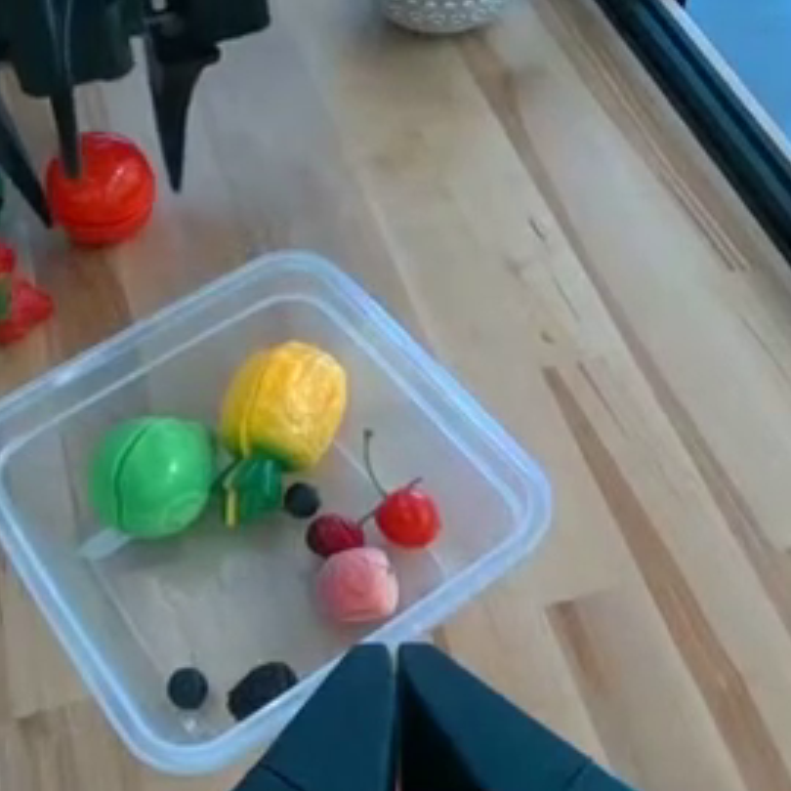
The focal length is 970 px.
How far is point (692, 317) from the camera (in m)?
0.453
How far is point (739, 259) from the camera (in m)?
0.469
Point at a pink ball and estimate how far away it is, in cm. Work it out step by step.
Pixel: (355, 575)
Endpoints: (317, 585), (396, 585)
Size in the image = 396 - 317 = 79 px
Real size ≈ 3.1 cm
Depth = focal length · real size / size in the image = 970 · 3.1 / 79 = 38.1 cm
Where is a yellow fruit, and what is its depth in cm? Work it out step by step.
Pixel: (282, 405)
Endpoints: (230, 387), (340, 418)
Size in the image = √((340 - 230)² + (418 - 387)²) = 114 px
Real size ≈ 4.7 cm
Depth = focal length · real size / size in the image = 970 · 4.7 / 114 = 40.0 cm
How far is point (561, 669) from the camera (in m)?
0.374
